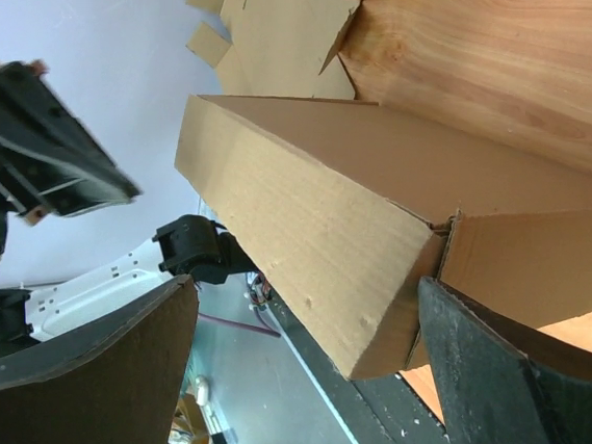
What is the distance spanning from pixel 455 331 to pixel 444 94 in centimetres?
29.8

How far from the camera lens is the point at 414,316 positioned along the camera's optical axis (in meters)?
0.155

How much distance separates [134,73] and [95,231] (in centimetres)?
31.1

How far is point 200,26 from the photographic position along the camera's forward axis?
0.738m

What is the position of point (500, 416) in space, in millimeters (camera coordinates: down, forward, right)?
(37, 82, 39)

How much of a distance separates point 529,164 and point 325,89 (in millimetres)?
300

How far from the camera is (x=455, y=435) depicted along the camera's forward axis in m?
0.109

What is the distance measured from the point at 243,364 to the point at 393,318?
2.209 ft

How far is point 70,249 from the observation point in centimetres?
86.6

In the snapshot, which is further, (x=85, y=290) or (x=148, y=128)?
(x=148, y=128)

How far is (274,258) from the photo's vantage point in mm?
212

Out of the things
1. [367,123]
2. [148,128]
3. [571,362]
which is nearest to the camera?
[571,362]

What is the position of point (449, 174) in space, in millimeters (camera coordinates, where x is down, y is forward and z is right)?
(-22, 205, 72)

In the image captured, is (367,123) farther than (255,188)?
Yes

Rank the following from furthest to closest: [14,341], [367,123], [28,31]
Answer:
[28,31] → [14,341] → [367,123]

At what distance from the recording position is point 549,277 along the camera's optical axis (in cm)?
18.8

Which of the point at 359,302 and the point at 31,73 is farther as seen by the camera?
the point at 31,73

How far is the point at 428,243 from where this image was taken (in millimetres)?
141

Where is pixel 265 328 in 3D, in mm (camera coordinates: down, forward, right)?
(163, 687, -46)

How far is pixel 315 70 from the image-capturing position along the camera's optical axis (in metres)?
0.530

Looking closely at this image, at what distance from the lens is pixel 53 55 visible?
700 millimetres

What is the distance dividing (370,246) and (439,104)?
25.2 centimetres

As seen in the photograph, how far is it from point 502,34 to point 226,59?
0.536 m
